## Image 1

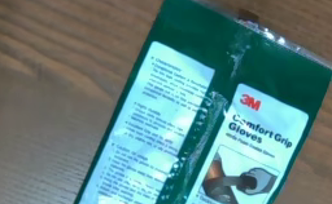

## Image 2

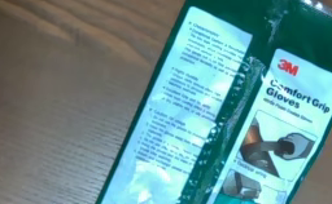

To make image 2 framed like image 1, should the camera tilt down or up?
up
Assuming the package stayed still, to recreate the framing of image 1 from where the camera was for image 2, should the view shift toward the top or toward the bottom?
toward the top
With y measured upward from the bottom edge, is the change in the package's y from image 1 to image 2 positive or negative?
positive
